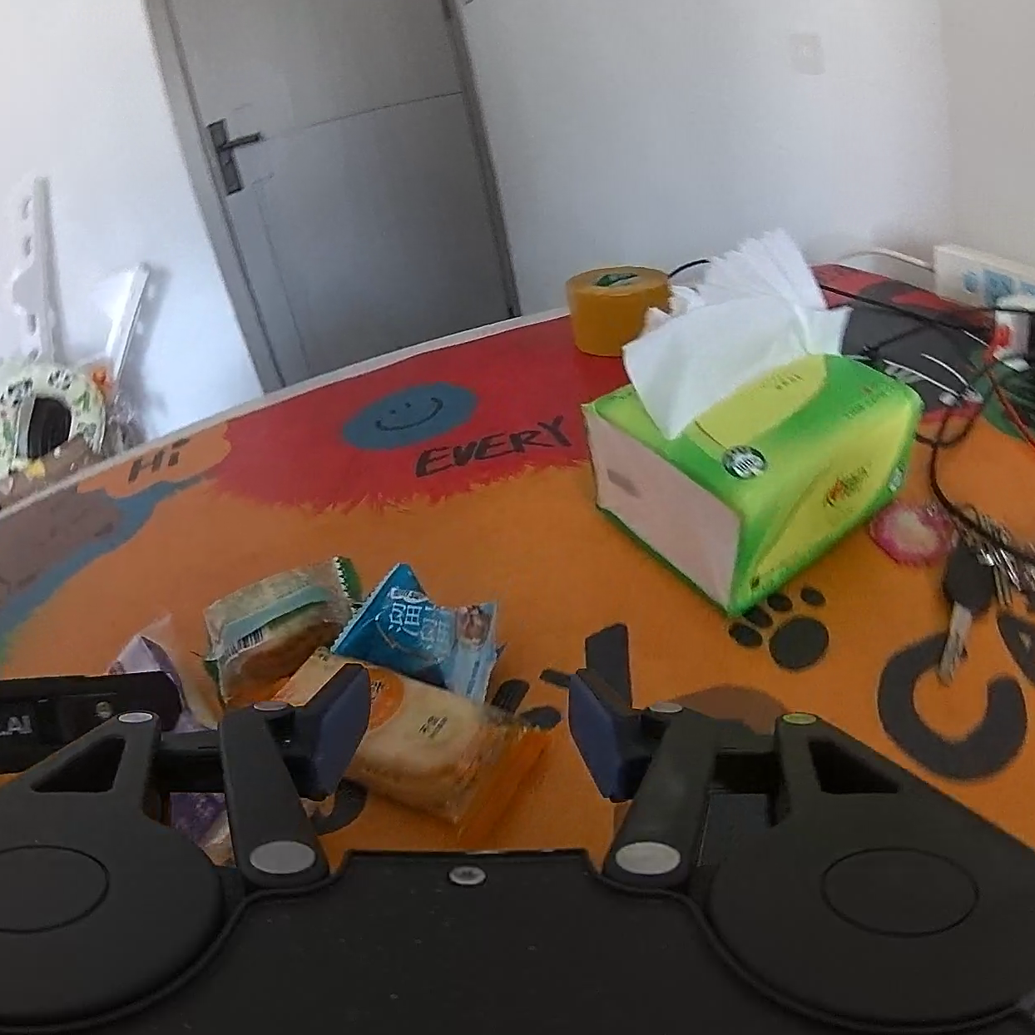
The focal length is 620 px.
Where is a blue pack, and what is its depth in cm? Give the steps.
Position in the image: (400, 629)
Endpoints: (361, 606), (497, 652)
Size in pixels = sqrt((497 - 361)^2 + (652 - 606)^2) = 144 px
Actual size: about 5.4 cm
Distance = focal length * actual size / size in pixels = 620 * 5.4 / 144 = 23.2 cm
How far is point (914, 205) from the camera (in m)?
0.459
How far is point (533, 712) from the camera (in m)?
0.215
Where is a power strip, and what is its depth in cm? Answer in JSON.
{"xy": [969, 276], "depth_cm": 38.1}
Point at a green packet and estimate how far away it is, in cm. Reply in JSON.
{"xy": [275, 621], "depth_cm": 24.7}
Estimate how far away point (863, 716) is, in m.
0.178
